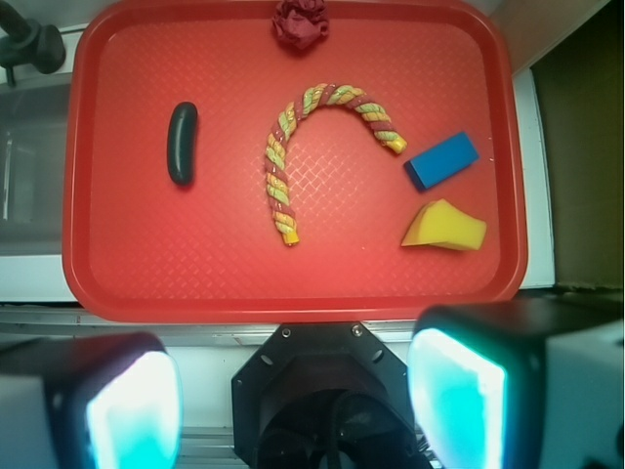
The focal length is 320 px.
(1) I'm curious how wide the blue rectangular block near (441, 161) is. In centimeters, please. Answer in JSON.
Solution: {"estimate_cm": 3.1}
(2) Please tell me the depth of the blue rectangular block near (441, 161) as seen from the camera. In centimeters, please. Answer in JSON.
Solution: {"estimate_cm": 28.5}
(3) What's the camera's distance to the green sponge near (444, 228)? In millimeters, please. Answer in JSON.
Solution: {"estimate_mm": 270}
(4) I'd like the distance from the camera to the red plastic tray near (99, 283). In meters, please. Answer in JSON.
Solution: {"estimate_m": 0.284}
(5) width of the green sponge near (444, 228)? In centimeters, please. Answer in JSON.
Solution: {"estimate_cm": 3.9}
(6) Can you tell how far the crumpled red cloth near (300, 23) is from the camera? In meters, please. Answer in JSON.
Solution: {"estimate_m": 0.273}
